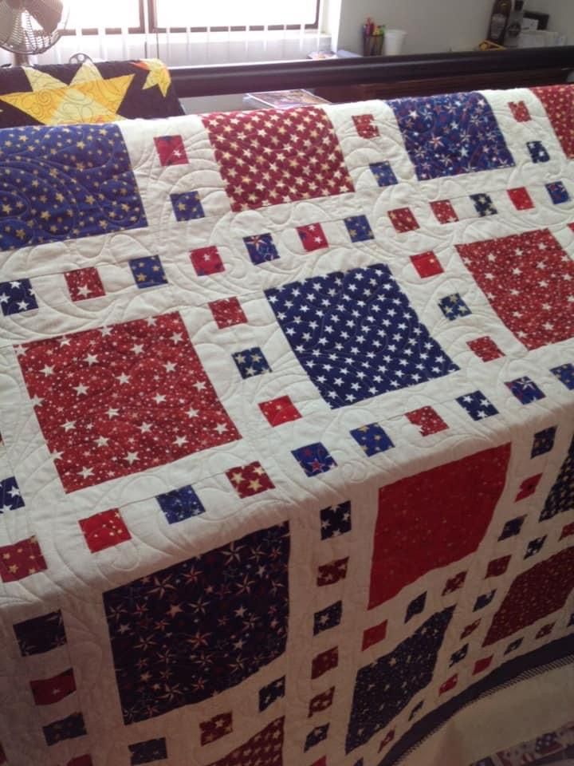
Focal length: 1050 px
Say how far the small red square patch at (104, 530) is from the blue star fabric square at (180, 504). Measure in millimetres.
roughly 95mm

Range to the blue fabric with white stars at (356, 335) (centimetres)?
roughly 149.1cm

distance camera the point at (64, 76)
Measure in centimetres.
roughly 165.8cm

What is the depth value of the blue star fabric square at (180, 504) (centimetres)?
roughly 125.3cm

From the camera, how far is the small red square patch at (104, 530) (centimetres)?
roughly 121.8cm

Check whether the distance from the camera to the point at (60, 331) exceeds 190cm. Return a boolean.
false

